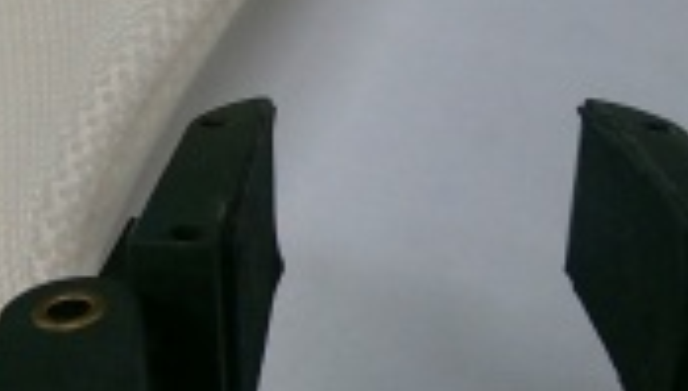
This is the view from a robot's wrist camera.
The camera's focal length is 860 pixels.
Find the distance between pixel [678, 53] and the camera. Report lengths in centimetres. 21.6 cm
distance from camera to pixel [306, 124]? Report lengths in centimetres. 21.6 cm
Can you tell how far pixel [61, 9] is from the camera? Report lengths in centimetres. 23.6 cm
